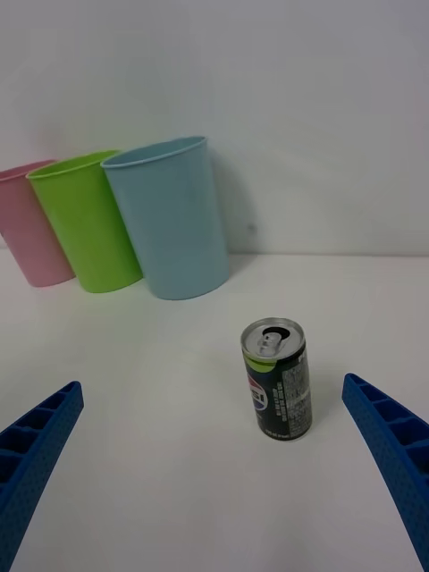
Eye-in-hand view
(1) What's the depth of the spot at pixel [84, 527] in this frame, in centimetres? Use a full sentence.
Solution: The estimated depth of the spot at pixel [84, 527] from the camera is 28.5 cm.
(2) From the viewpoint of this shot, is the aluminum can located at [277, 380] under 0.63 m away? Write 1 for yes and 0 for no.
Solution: 1
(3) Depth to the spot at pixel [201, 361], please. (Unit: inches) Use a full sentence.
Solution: The estimated depth of the spot at pixel [201, 361] from the camera is 17.0 in.
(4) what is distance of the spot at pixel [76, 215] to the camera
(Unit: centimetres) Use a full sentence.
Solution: The spot at pixel [76, 215] is at a depth of 57.1 cm.
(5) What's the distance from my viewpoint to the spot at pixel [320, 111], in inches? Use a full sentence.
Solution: From the viewpoint of this photo, the spot at pixel [320, 111] is 19.4 in away.
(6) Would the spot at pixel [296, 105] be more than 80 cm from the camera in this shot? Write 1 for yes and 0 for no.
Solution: 0
